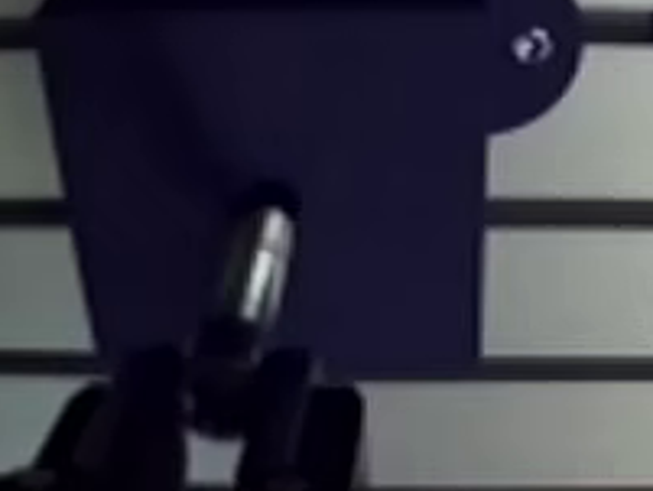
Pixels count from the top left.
Operator: I need to know which is nearer the camera, the spot at pixel (196, 164) or the spot at pixel (537, 164).
Robot: the spot at pixel (196, 164)
Operator: farther from camera: the spot at pixel (479, 134) than the spot at pixel (641, 177)?
Robot: nope
Operator: Identify whichever of the spot at pixel (8, 404) and the spot at pixel (251, 92) lies farther from the camera.
Robot: the spot at pixel (8, 404)
Operator: How much is the distance from the spot at pixel (196, 164) to the spot at pixel (537, 164)?
Robot: about 4.1 inches
